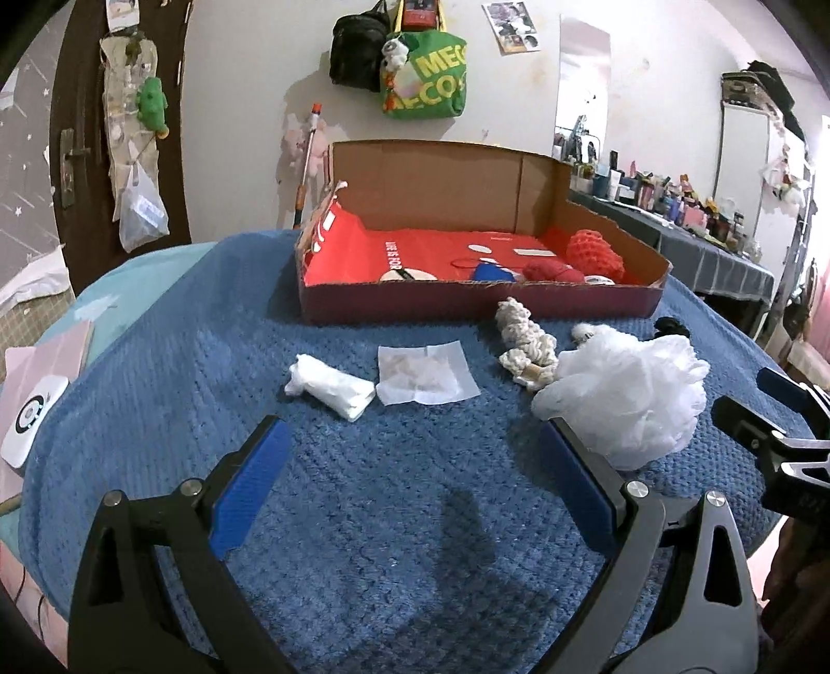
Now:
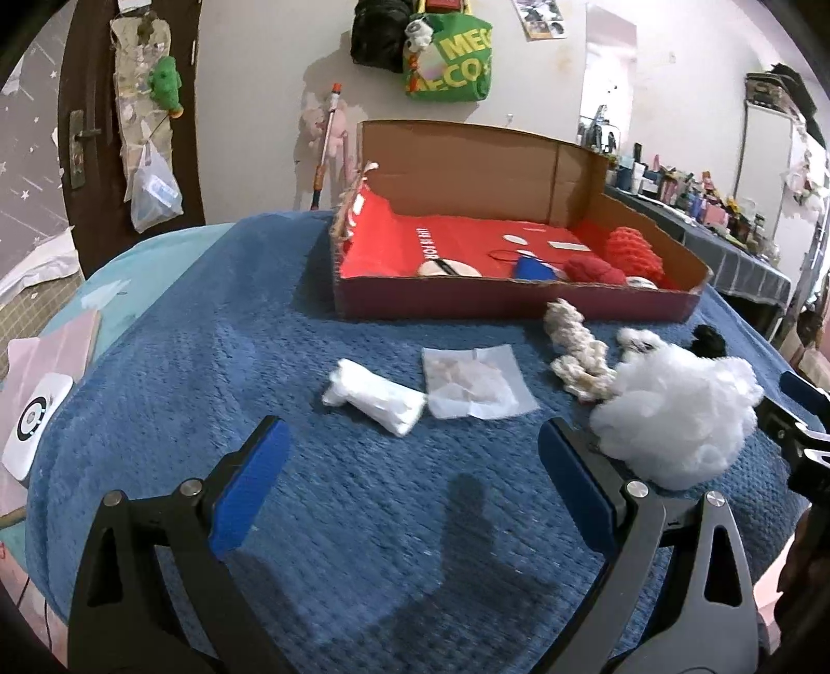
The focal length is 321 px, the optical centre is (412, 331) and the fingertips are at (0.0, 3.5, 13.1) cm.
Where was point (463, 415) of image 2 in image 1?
[408, 401]
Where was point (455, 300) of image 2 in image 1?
[409, 302]
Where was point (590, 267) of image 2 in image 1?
[546, 268]
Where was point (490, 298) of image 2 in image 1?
[442, 300]
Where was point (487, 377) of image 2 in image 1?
[435, 370]
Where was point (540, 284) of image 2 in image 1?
[488, 284]
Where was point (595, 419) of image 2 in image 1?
[536, 403]
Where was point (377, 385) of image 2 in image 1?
[331, 375]
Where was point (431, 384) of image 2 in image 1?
[382, 377]
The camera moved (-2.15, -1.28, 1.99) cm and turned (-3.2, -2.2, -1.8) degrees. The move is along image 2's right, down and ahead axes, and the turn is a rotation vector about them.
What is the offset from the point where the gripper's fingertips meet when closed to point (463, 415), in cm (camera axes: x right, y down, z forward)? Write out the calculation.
Match in image 1: (408, 401)
Lens distortion: small
With the camera's turn undone = (408, 401) rotated by (3.2, 2.2, 1.8) degrees = (418, 382)
Shift in x = 418 - 463 = -45 px
Pixels from centre = 418 - 412 = 6 px
Depth = (focal length · move right - pixels from centre · move ahead) / shift = (321 · (-2.15) - 6 · 1.99) / (-45) = (-690.15 - 11.94) / (-45) = -702.09 / (-45) = 15.6 cm
Right of the camera ≈ 2.6 cm
Down from the camera ≈ 4.2 cm
Offset = (right, down, depth) - fingertips = (2.6, 4.2, 15.6) - (0.0, 3.5, 13.1) = (2.6, 0.7, 2.5) cm
Would the fingertips close on that exact spot? no
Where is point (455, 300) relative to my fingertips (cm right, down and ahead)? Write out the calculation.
Match in image 1: (409, 302)
Lens distortion: small
With the camera's turn undone = (409, 302) rotated by (3.2, 2.2, 1.8) degrees = (423, 284)
Shift in x = 423 - 455 = -32 px
Pixels from centre = 423 - 412 = 11 px
Depth = (focal length · move right - pixels from centre · move ahead) / shift = (321 · (-2.15) - 11 · 1.99) / (-32) = (-690.15 - 21.89) / (-32) = -712.04 / (-32) = 22.3 cm
Right of the camera = (x - centre x) · depth / focal length = (455 - 412) · 22.3 / 321 = 3.0 cm
Down from the camera = (y - centre y) · depth / focal length = (300 - 331) · 22.3 / 321 = -2.2 cm
Offset = (right, down, depth) - fingertips = (3.0, -2.2, 22.3) - (0.0, 3.5, 13.1) = (3.0, -5.7, 9.2) cm
Would the fingertips close on that exact spot? no
